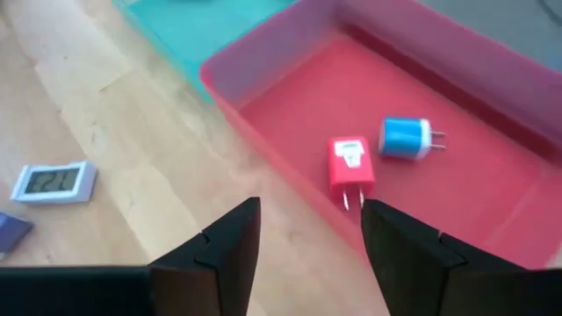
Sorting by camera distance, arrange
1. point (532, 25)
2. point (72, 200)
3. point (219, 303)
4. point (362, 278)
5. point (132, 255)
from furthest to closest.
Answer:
point (532, 25) > point (72, 200) > point (132, 255) > point (362, 278) > point (219, 303)

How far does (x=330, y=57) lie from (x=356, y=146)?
135mm

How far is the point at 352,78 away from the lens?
0.295 meters

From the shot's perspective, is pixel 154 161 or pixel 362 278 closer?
pixel 362 278

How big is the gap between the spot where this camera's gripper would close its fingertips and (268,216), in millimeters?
133

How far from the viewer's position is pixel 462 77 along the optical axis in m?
0.247

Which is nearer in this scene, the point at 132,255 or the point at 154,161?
the point at 132,255

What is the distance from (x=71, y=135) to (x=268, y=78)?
212 millimetres

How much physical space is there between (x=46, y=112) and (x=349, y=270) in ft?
1.148

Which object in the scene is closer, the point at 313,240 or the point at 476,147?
the point at 313,240

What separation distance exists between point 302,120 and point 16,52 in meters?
0.379

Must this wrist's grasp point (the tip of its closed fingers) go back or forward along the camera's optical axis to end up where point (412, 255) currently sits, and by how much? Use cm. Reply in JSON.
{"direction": "back", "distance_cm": 3.9}

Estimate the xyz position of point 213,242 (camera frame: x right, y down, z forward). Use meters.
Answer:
(-0.016, 0.020, 0.068)

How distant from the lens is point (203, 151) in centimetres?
27.1

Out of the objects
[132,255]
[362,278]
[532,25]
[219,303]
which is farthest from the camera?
[532,25]

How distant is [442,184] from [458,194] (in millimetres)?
14

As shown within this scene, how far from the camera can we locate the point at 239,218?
0.084m

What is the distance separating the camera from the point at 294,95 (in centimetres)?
29.1

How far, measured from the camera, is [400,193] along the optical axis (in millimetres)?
236

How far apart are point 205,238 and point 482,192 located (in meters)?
0.243

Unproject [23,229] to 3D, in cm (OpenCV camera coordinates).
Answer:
(-22.2, 6.0, 24.2)

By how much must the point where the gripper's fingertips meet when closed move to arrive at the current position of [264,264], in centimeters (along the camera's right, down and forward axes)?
(-2.4, 6.3, 11.1)

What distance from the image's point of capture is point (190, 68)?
0.321 metres

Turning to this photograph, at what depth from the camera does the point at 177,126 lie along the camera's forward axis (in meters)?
0.286

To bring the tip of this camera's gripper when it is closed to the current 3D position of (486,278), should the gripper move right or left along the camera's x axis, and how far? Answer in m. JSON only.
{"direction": "right", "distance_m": 0.024}

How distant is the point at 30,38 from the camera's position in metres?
0.368

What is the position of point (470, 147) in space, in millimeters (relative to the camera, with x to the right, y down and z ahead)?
(166, -11, 249)
